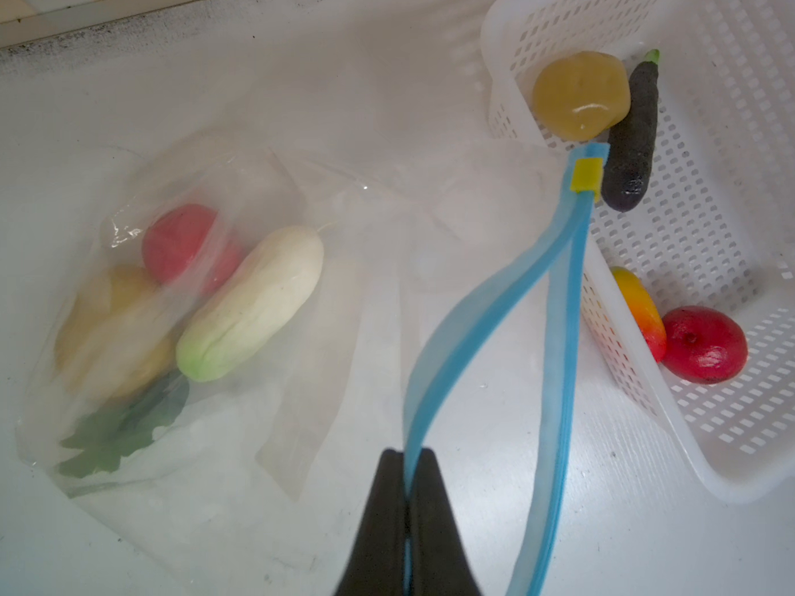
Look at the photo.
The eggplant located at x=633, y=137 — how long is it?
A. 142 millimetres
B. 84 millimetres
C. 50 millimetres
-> A. 142 millimetres
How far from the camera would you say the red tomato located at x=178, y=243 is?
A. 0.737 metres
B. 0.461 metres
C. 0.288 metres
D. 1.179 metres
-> C. 0.288 metres
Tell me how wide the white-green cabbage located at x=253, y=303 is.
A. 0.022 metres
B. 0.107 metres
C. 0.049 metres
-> C. 0.049 metres
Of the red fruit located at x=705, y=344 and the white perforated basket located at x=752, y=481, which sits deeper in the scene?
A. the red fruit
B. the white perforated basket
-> A. the red fruit
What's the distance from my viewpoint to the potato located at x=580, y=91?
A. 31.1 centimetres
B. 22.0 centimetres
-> A. 31.1 centimetres
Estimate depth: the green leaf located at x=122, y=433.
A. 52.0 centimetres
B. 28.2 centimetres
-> B. 28.2 centimetres
